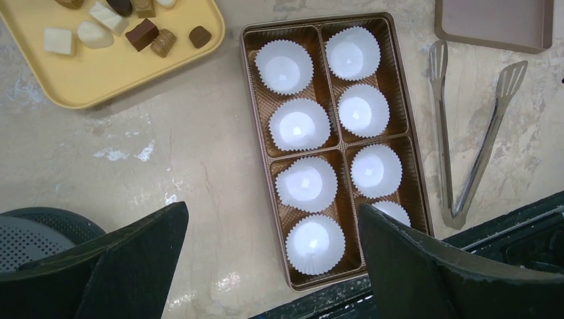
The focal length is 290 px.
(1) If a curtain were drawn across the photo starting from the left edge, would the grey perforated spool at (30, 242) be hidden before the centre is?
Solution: yes
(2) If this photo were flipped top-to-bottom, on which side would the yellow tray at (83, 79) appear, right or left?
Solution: left
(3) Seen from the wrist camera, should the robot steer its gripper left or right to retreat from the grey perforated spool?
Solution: right
